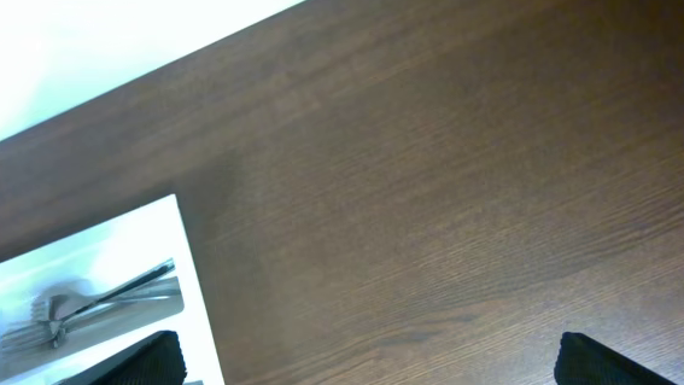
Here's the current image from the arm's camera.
[INFO] jaw tips to the slim metal utensil handle at (164, 268) forward along the gripper's axis (cm): 27.7
[INFO] side shift to align with the slim metal utensil handle at (164, 268) (cm): 21.6 to the left
